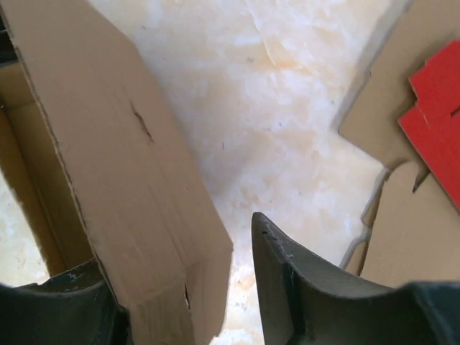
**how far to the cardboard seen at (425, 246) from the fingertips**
244 mm

